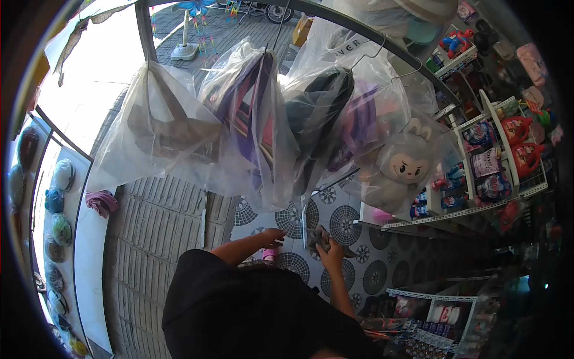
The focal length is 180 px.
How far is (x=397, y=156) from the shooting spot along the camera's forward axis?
0.454 m

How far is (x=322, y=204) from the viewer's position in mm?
1564

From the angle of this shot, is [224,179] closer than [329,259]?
No

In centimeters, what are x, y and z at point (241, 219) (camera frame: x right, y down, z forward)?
(-35.4, 27.3, 130.3)

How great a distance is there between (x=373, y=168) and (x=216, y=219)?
3.676 ft

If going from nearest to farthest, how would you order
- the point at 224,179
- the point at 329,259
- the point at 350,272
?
the point at 329,259 < the point at 224,179 < the point at 350,272

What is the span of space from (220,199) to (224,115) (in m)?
0.984

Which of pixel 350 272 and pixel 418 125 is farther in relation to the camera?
pixel 350 272

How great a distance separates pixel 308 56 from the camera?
62.7 cm

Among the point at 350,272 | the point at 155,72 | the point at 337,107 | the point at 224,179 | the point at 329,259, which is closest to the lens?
the point at 155,72

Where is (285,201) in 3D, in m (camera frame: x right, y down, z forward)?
(-0.012, 0.057, 0.538)

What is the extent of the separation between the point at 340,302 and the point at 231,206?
1.067 meters

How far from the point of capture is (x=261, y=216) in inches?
53.48

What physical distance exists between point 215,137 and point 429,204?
1.287m

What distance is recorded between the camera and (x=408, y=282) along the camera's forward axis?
1.648m

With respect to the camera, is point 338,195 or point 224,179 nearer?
point 224,179

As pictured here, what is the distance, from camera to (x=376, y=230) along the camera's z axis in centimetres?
168.4

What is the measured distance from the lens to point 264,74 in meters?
0.280

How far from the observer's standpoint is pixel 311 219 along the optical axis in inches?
58.88

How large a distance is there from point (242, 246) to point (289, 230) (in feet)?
3.214

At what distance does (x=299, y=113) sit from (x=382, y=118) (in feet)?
0.680

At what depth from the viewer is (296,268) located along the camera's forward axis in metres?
1.328

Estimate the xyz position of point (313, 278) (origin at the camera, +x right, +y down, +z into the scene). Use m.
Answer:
(0.196, 0.798, 1.363)
